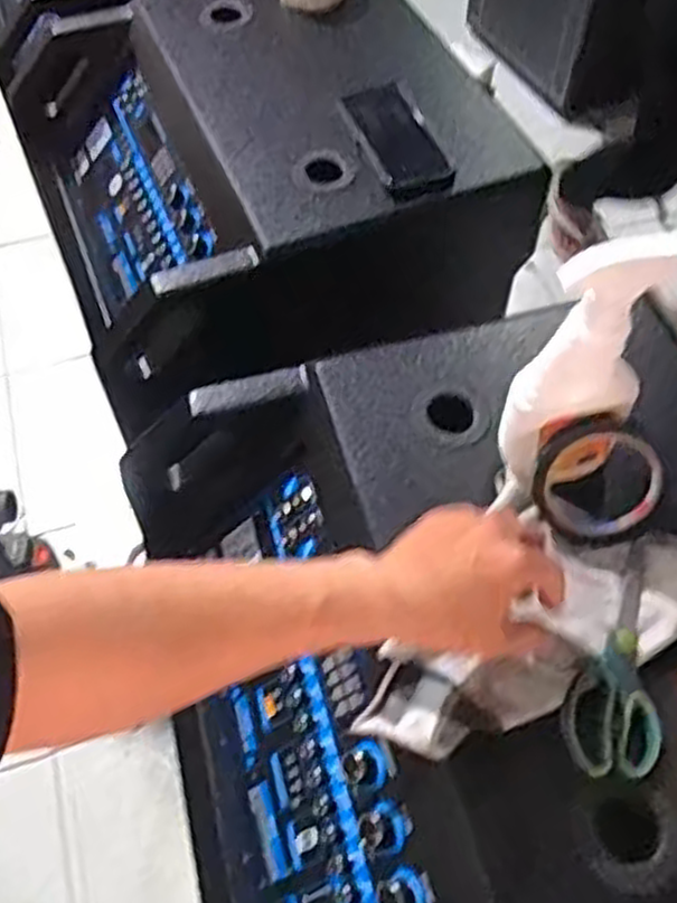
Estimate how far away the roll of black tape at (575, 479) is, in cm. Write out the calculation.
Edge pixels: (532, 482), (664, 482)
True size across the view ≈ 9.8 cm
Size in pixels = 664 - 532 = 132 px
Focal length ≈ 860 px
Depth = focal length · true size / size in pixels = 860 · 9.8 / 132 = 63.8 cm
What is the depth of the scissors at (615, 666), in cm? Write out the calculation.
Edge pixels: (628, 546), (648, 776)
True size across the view ≈ 15.9 cm
Size in pixels = √((648 - 628)² + (776 - 546)²) = 231 px
Depth = focal length · true size / size in pixels = 860 · 15.9 / 231 = 59.2 cm
